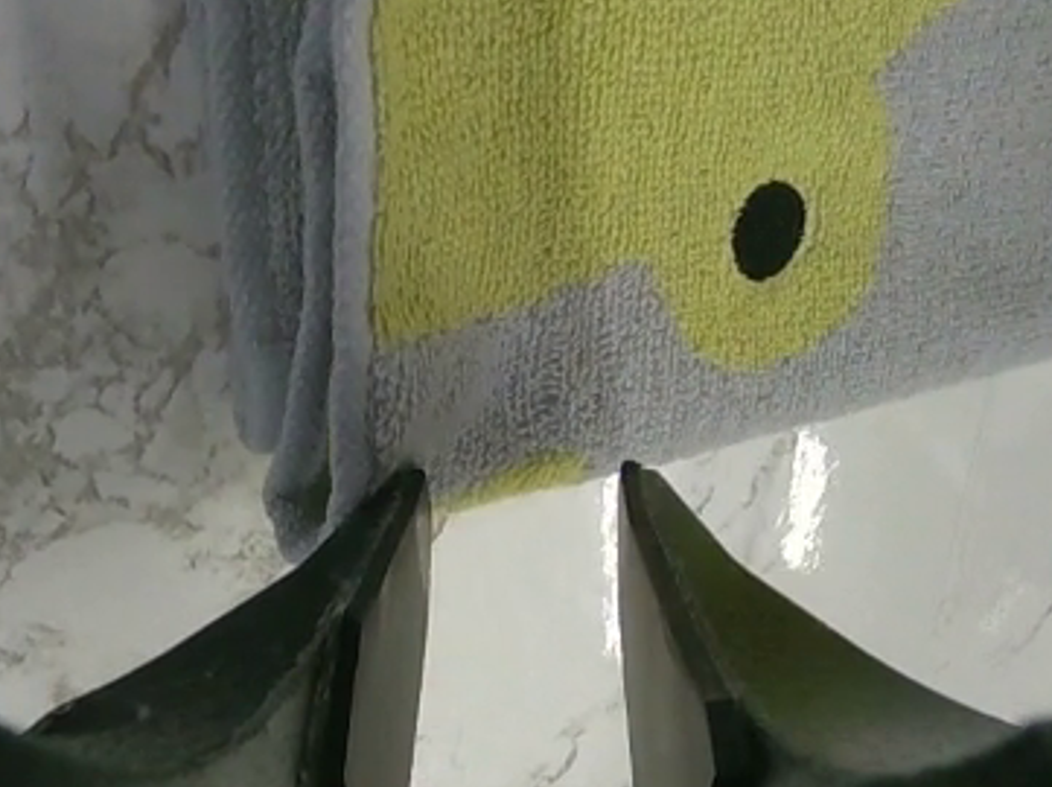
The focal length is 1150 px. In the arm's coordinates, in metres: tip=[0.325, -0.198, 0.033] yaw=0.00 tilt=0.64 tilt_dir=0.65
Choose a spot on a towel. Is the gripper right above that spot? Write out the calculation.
Towel: pixel (724, 48)
Spot straight below the gripper: (494, 477)
Gap right in the image: about 0.034 m
Gap up in the image: about 0.052 m
Image right, in the arm's axes = (cos(yaw), sin(yaw)) = (cos(0.00), sin(0.00)) = (1.000, 0.000)
Image up, in the arm's axes = (-sin(yaw), cos(yaw)) = (0.000, 1.000)
Move = gap right * image right + gap up * image up = 0.034 * (1.000, 0.000) + 0.052 * (0.000, 1.000) = (0.034, 0.052) m
Goal = tip + move = (0.325, -0.198) + (0.034, 0.052) = (0.359, -0.146) m
Distance to move = sqrt(0.034^2 + 0.052^2) = 0.062 m
Lined up (within 0.02 m)? 0.062 >= 0.02, so no
